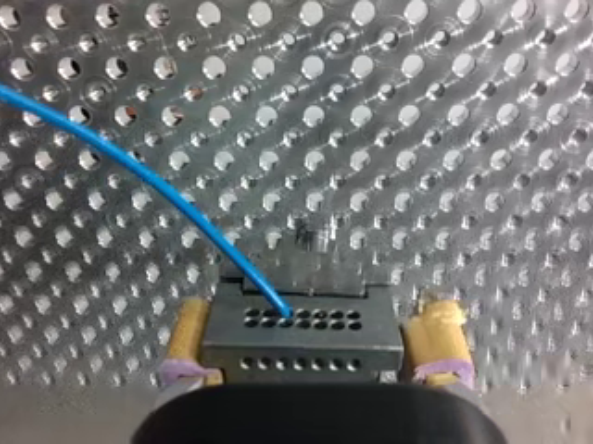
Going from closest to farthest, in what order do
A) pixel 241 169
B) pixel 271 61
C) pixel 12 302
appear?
pixel 271 61
pixel 241 169
pixel 12 302

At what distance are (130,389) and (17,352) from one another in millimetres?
63

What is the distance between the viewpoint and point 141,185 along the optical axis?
268 millimetres

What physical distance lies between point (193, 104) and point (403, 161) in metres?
0.097

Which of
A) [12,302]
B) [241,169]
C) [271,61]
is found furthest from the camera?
[12,302]

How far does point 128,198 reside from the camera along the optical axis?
0.889ft

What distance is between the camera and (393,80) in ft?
0.783

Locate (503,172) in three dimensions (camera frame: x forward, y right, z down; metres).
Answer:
(0.253, 0.094, -0.022)

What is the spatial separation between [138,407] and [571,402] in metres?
0.246

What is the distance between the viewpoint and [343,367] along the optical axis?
0.408 ft

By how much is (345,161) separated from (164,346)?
141 mm

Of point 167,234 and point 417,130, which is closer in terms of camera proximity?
point 417,130

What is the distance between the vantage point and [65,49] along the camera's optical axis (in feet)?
0.794

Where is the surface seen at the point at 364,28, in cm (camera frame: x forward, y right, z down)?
(23.1, 2.8, -7.9)

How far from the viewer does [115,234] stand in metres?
0.280

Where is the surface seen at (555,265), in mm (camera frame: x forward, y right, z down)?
(272, 128, 22)

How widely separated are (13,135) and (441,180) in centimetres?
19.7

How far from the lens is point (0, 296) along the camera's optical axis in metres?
0.296

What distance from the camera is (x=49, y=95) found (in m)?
0.252

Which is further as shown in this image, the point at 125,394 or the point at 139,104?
the point at 125,394

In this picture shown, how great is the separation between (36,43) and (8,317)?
0.475 ft

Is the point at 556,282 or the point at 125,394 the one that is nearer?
the point at 556,282

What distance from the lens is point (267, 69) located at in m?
0.240
